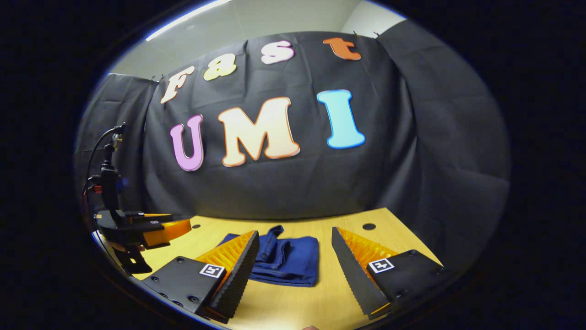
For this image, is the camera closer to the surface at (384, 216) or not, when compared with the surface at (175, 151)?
Yes
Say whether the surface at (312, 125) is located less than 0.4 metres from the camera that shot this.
No
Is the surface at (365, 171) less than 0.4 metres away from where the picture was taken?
No
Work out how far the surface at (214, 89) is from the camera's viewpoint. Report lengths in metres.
0.623 metres
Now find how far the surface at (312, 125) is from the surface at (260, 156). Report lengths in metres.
0.276 metres
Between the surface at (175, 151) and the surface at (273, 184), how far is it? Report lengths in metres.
0.655 metres
